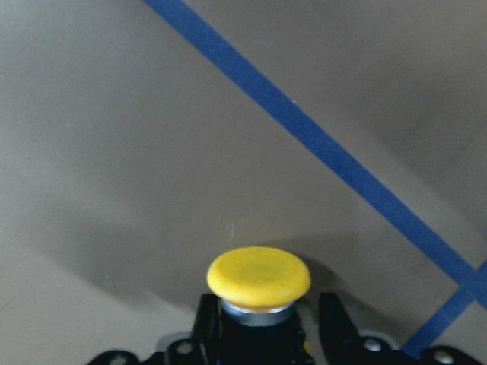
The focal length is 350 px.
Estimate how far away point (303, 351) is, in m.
0.14
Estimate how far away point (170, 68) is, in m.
0.14
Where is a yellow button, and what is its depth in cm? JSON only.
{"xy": [257, 279], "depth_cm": 12.9}
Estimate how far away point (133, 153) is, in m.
0.15
